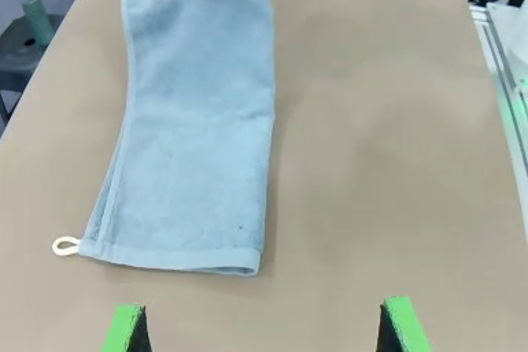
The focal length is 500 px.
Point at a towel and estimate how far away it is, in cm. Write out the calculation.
Pixel: (194, 110)
Edge pixels: (124, 111), (273, 123)
Size in the image = √((273 - 124)² + (123 - 111)²) = 149 px
Physical size ≈ 17.2 cm
Depth = focal length × physical size / size in the image = 500 × 17.2 / 149 = 57.7 cm
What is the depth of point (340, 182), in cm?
50.3
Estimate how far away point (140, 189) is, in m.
0.500
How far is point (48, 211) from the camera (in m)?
0.489
